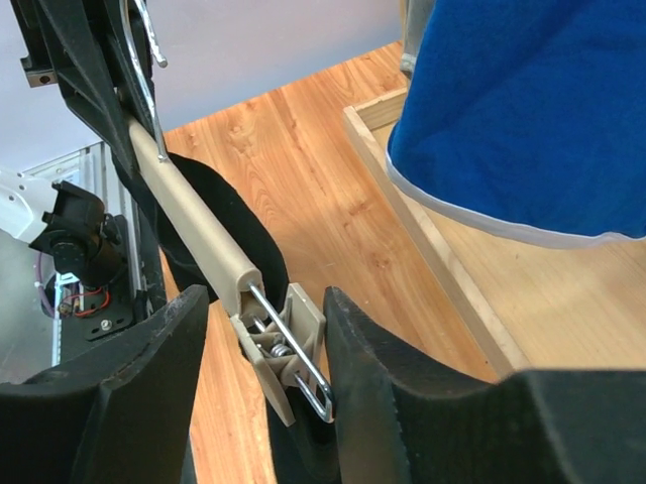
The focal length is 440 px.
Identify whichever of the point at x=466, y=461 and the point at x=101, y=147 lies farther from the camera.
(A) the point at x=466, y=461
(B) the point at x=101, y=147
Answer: (B)
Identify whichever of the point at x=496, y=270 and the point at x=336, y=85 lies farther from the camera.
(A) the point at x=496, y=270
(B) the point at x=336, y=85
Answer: (B)
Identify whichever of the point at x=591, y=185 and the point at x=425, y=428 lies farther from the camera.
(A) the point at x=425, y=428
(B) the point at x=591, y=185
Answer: (B)
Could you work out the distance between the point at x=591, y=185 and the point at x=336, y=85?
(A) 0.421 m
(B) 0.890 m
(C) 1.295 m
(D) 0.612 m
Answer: (D)
